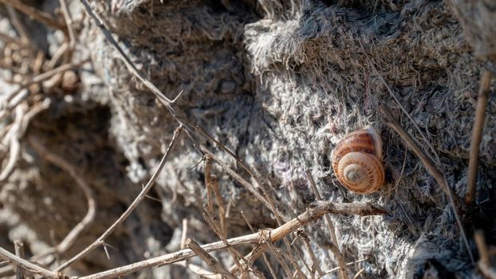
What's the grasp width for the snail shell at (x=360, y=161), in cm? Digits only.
2.9
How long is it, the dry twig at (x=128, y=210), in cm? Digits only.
9.5
